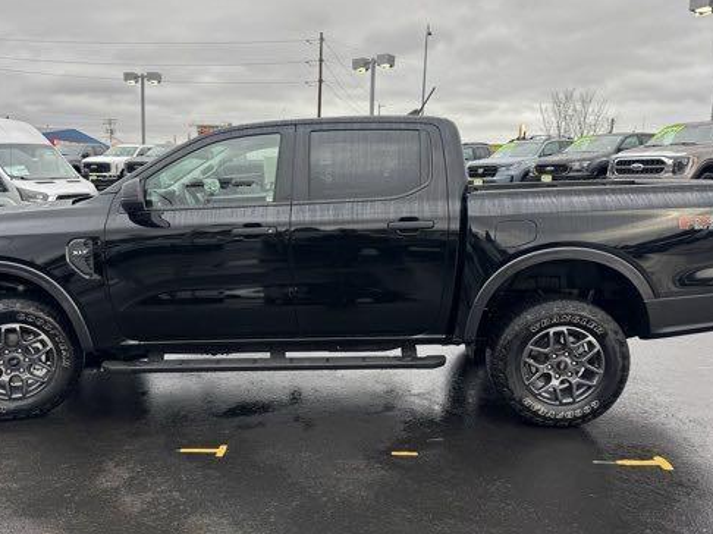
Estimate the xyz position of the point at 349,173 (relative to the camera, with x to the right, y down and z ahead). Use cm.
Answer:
(-4, -59, 429)

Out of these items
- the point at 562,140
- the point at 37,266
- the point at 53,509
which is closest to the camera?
the point at 53,509

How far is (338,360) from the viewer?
424 centimetres

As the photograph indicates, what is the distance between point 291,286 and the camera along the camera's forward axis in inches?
165

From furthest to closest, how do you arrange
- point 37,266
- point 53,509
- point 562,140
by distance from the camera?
1. point 562,140
2. point 37,266
3. point 53,509

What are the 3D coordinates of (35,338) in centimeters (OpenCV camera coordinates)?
(-206, 46, 423)

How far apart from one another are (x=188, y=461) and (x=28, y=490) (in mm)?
832

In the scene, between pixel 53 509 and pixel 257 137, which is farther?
pixel 257 137

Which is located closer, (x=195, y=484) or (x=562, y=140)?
(x=195, y=484)

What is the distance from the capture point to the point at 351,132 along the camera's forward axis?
434 centimetres

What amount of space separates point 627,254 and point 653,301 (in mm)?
346

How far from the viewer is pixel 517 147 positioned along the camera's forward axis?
74.8 feet

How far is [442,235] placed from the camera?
418 cm

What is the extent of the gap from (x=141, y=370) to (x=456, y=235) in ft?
6.98

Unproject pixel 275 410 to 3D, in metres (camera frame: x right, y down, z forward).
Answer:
(-0.55, 0.97, 4.56)

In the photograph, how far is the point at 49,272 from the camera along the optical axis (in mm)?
4123

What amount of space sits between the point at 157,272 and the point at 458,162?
201cm

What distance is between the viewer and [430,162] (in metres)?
4.30

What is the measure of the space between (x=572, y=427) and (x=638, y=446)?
0.39 metres

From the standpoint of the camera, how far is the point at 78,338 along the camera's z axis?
424 centimetres

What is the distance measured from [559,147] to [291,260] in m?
20.2

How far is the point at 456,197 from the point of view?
424 cm
